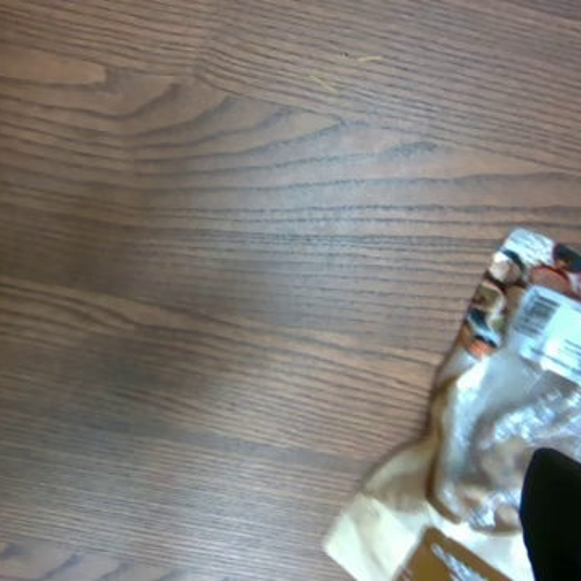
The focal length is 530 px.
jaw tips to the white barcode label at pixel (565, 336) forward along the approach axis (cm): 20.0
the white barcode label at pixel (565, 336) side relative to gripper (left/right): right
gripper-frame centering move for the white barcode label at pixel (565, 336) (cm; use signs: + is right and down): 19.6, 8.9
